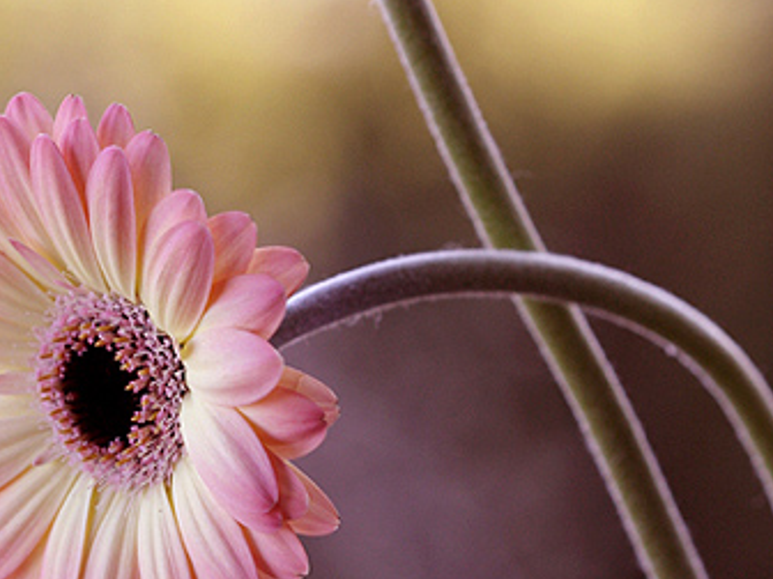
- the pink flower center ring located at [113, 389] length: 3 centimetres
